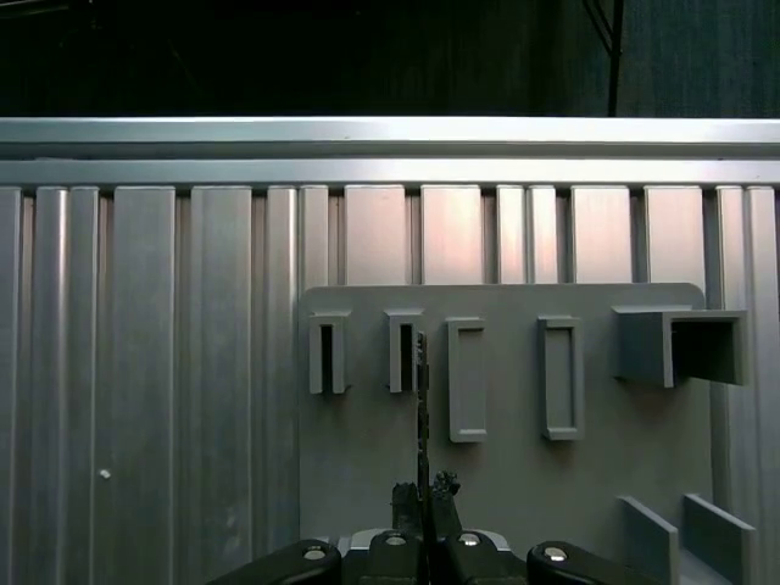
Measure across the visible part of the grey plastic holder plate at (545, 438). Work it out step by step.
Actual span ≈ 20.7 cm
Opposite edges: (300, 423), (708, 420)
Span in the image = √((708 − 300)² + (423 − 420)²) = 408 px
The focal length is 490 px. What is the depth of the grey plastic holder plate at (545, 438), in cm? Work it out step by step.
Distance = focal length × actual span / span in the image = 490 × 20.7 / 408 = 24.9 cm
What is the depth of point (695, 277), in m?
0.253
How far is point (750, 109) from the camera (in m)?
1.118
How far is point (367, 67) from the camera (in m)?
1.074
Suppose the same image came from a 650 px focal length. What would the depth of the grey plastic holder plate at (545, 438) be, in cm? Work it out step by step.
Distance = focal length × actual span / span in the image = 650 × 20.7 / 408 = 33.0 cm
